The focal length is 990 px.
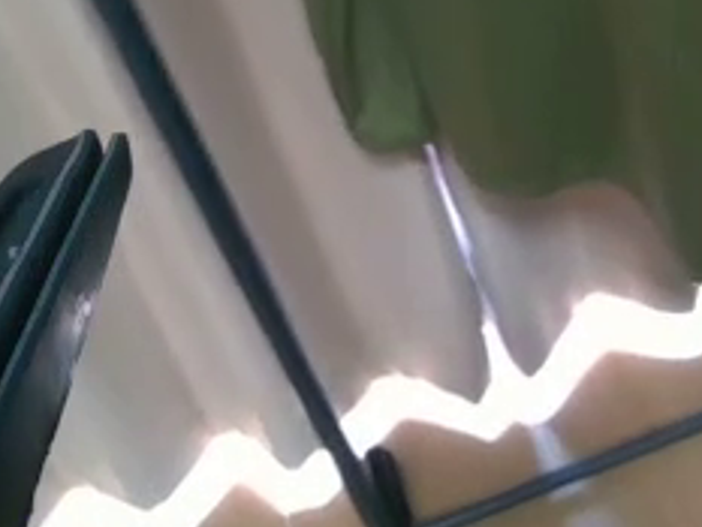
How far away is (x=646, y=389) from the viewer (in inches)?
42.65

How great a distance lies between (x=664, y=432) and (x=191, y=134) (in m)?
0.678

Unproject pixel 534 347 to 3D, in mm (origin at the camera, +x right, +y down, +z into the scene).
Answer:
(204, 93, 1107)

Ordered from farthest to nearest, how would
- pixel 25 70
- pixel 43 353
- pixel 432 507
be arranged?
pixel 432 507, pixel 25 70, pixel 43 353

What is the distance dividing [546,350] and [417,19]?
54.6cm

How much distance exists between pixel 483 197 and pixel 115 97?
34.2cm

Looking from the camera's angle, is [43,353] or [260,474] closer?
[43,353]

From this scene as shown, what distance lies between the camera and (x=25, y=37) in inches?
31.44

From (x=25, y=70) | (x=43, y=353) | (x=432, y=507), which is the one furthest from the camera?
(x=432, y=507)

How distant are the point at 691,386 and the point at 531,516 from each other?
22.7 cm

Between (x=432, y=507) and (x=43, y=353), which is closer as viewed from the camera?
(x=43, y=353)

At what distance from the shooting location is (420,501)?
1.085 meters

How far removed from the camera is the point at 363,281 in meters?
1.052

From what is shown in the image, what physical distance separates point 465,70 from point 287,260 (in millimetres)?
383

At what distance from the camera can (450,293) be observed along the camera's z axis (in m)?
1.007

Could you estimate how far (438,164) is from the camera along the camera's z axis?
883 millimetres

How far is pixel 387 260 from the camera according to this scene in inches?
39.54

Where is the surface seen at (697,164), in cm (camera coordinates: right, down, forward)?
(21.3, -6.2, 59.8)

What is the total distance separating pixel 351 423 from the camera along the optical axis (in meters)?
1.160

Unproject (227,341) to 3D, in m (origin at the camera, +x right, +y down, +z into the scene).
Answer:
(-0.129, 0.080, 1.047)

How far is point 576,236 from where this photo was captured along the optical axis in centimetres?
103.4

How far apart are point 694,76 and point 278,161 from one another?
470mm

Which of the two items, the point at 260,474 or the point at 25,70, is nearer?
the point at 25,70
